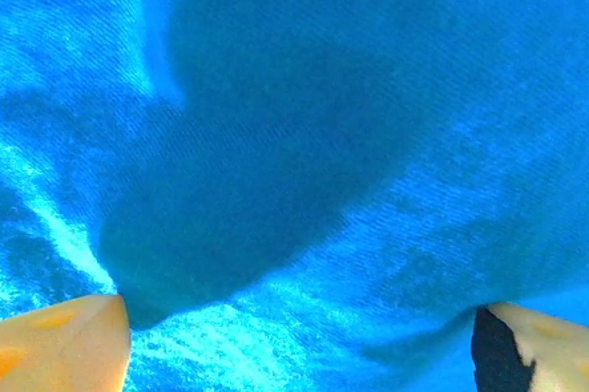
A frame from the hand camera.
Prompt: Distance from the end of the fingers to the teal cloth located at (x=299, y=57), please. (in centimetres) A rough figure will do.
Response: 5 cm

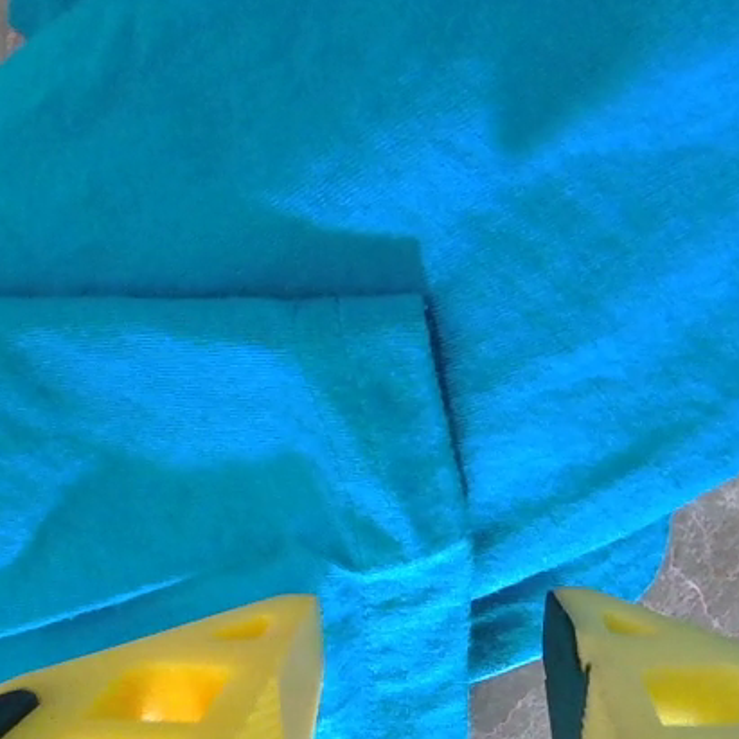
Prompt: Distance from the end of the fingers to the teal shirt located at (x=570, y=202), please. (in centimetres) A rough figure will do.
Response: 6 cm

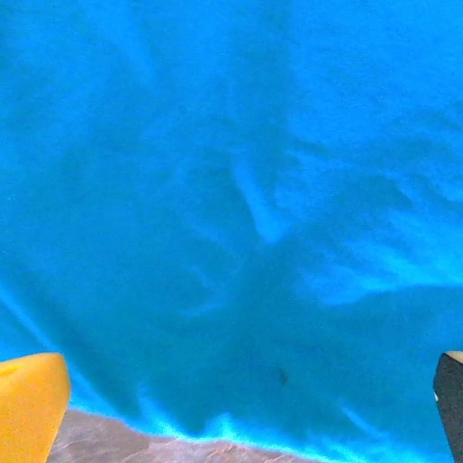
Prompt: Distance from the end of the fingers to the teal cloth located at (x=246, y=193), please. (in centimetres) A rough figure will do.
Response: 6 cm

